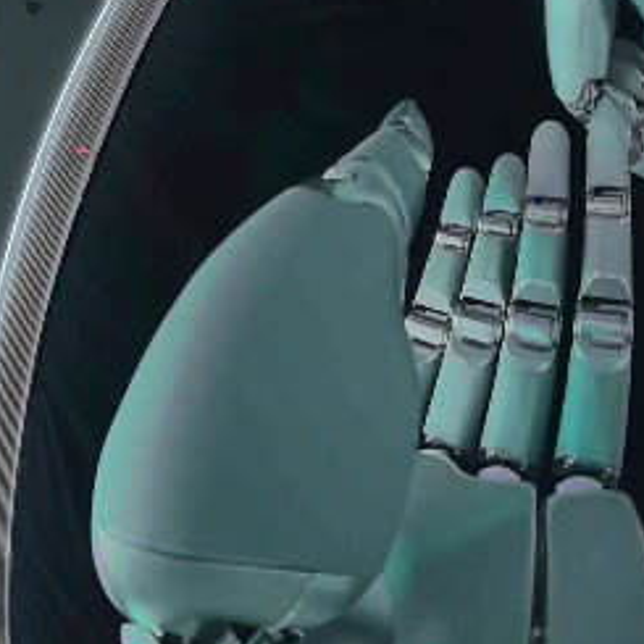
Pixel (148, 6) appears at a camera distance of 1163 mm.
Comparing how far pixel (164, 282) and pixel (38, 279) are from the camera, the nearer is pixel (164, 282).
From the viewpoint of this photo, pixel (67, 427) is 998 mm away.
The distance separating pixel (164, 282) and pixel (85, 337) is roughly 392 mm.
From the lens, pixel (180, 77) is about 1023 mm away.
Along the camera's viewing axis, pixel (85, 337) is 1012 mm out.
